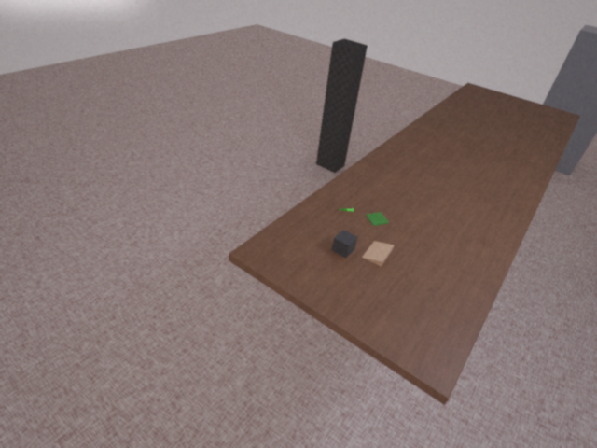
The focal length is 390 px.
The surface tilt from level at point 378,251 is 16°.
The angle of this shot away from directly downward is 51°.
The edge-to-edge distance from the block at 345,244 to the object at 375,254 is 28 mm.
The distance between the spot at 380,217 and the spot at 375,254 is 168 mm.
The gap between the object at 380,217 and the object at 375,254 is 66 mm.
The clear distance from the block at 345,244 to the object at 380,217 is 125 mm.
